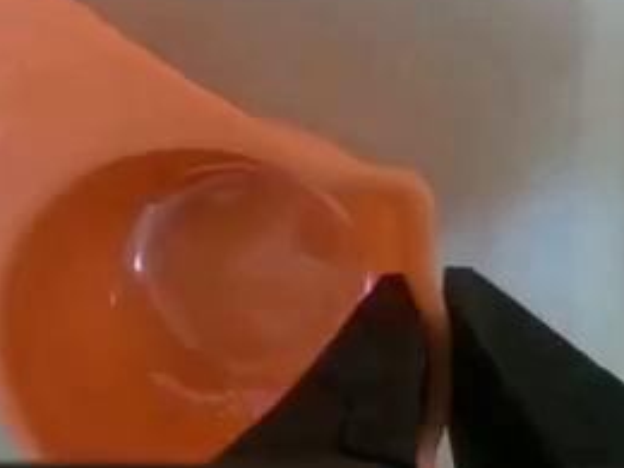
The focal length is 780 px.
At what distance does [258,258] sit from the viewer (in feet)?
0.384

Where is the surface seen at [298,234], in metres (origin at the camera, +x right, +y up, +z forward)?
(-0.002, 0.000, 0.115)

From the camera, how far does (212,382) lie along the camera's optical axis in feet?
0.401

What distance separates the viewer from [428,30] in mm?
111

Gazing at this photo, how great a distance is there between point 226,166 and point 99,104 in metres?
0.020

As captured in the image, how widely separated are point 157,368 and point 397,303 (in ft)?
0.148

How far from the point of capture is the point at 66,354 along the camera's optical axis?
0.113m

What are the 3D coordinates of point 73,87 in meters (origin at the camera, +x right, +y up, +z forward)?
(-0.030, 0.018, 0.096)

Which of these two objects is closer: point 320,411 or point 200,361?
point 320,411

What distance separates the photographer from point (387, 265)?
0.113 m

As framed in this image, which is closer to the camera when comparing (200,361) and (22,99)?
(22,99)

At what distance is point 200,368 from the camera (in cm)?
12.1

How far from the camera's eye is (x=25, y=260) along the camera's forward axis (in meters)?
0.105

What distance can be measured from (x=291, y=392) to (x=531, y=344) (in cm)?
2.6

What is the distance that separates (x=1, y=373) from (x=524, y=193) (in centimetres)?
8.0

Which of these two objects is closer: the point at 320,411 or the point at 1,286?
the point at 320,411

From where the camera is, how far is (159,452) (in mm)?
115

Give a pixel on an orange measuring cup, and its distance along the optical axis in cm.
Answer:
[123, 236], 11.7 cm
